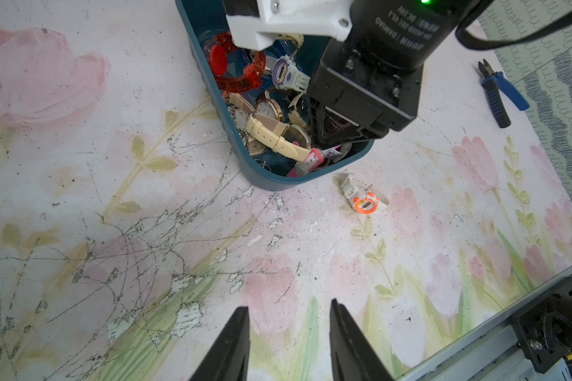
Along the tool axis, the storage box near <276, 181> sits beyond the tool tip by 4.6 inches.
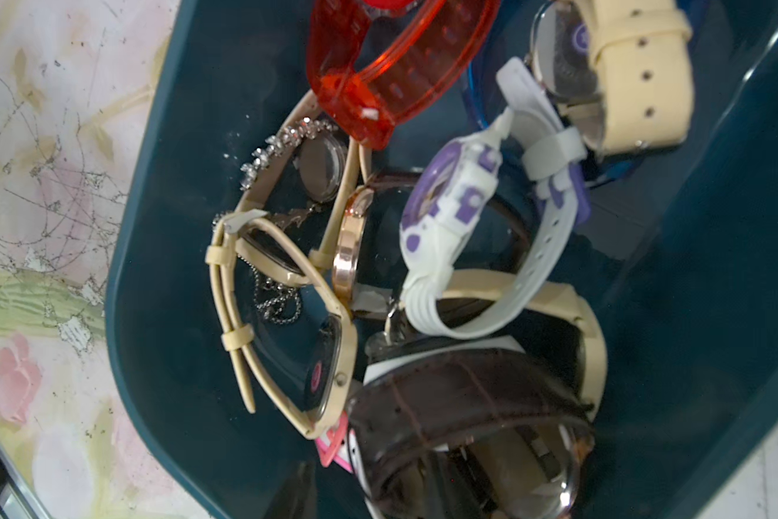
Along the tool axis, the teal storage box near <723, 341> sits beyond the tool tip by 0.4 inches.
